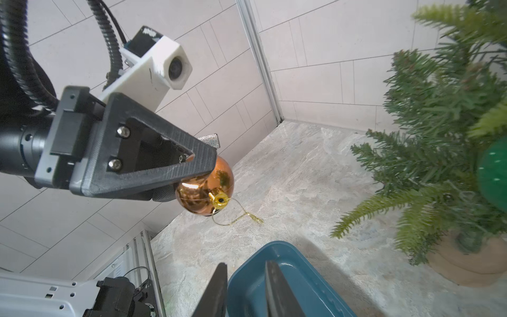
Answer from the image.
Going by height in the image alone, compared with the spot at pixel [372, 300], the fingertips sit higher.
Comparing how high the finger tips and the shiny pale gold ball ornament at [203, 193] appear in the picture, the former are lower.
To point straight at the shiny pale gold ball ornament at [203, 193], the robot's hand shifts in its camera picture up.
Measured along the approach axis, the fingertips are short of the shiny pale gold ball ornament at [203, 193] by 49 mm.
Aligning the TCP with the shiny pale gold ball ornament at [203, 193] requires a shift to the left.
